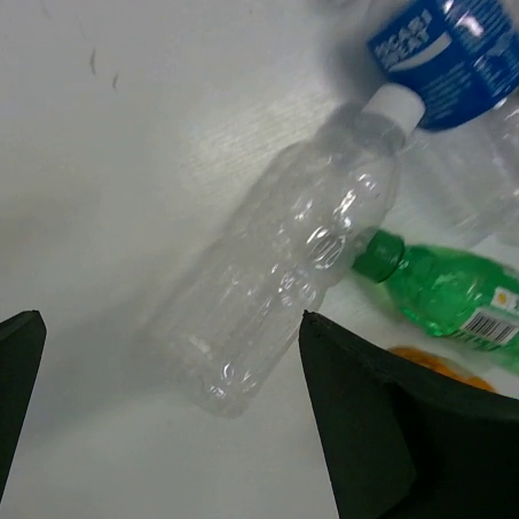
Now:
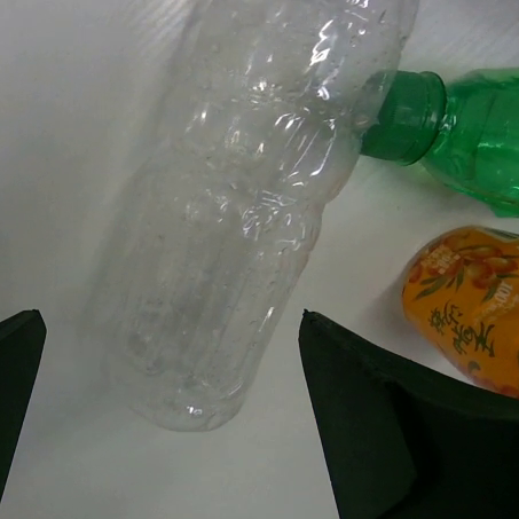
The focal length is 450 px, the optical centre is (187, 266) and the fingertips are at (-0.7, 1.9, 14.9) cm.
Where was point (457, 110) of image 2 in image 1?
[410, 259]
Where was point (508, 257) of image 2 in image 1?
[430, 363]
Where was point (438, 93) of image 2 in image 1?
[400, 246]
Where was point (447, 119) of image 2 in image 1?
[403, 262]
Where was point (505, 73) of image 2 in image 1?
[440, 249]
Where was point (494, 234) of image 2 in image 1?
[424, 352]
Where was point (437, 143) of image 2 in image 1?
[396, 274]
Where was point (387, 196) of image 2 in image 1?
[360, 310]
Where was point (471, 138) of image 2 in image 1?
[416, 276]
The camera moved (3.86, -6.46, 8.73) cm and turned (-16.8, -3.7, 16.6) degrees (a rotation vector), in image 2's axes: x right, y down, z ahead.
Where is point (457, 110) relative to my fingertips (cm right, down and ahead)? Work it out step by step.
Same point in image 1: (410, 259)
Lens distortion: small
With the camera's turn undone = (410, 259) rotated by (16.8, 3.7, -16.6) degrees = (432, 44)
Shift in y = 44 - 110 = -66 px
Pixels from centre = 44 - 266 = -222 px
Depth = (focal length · move down - pixels from centre · move ahead) / shift = (450 · (-6.46) - (-222) · 8.73) / (-66) = (-2907 - (-1938.06)) / (-66) = -968.94 / (-66) = 14.7 cm
Right of the camera = (x - centre x) · depth / focal length = (457 - 187) · 14.7 / 450 = 8.8 cm
Down from the camera = (y - centre y) · depth / focal length = (110 - 266) · 14.7 / 450 = -5.1 cm
Offset = (right, down, depth) - fingertips = (8.8, -5.1, 14.7) - (-0.7, 1.9, 14.9) = (9.5, -7.0, -0.2) cm
Would the fingertips close on that exact spot? no
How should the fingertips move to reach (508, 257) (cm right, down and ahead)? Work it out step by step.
Same point in image 1: (430, 363)
Lens distortion: small
With the camera's turn undone = (430, 363) rotated by (16.8, 3.7, -16.6) degrees = (469, 152)
Shift in y = 152 - 257 = -105 px
Pixels from centre = 152 - 266 = -114 px
Depth = (focal length · move down - pixels from centre · move ahead) / shift = (450 · (-6.46) - (-114) · 8.73) / (-105) = (-2907 - (-995.22)) / (-105) = -1911.78 / (-105) = 18.2 cm
Right of the camera = (x - centre x) · depth / focal length = (508 - 187) · 18.2 / 450 = 13.0 cm
Down from the camera = (y - centre y) · depth / focal length = (257 - 266) · 18.2 / 450 = -0.4 cm
Offset = (right, down, depth) - fingertips = (13.0, -0.4, 18.2) - (-0.7, 1.9, 14.9) = (13.7, -2.3, 3.3) cm
Would the fingertips close on that exact spot? no
